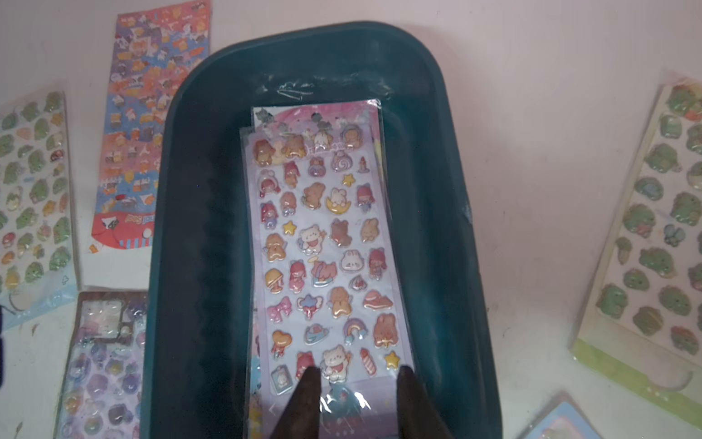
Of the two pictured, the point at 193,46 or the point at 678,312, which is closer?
the point at 678,312

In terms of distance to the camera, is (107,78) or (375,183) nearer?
(375,183)

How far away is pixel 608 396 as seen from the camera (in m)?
0.180

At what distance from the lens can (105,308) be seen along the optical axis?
237 mm

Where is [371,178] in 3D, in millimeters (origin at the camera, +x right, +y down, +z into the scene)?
(15, -28, 224)

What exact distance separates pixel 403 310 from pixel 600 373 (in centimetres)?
12.2

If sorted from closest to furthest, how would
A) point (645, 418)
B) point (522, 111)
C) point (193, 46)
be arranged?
point (645, 418)
point (522, 111)
point (193, 46)

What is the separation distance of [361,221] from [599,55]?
219 mm

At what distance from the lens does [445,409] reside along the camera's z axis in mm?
174

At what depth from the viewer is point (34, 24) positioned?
12.45 inches

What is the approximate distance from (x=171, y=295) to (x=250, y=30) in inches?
8.91

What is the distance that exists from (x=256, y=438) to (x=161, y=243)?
0.125 metres

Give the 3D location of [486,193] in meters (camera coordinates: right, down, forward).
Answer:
(0.097, -0.018, 0.216)

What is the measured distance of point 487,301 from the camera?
20.0cm

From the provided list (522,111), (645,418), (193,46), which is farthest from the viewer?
(193,46)

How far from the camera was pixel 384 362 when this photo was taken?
195 mm

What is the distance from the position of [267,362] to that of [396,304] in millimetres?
94

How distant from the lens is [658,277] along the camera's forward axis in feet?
0.624

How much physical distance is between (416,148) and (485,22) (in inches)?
4.83

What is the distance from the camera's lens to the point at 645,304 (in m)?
0.188

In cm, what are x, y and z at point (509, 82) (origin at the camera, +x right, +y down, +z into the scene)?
(12.3, -9.9, 23.1)

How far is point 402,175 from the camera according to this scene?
0.226 meters

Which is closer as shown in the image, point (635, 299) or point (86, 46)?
point (635, 299)
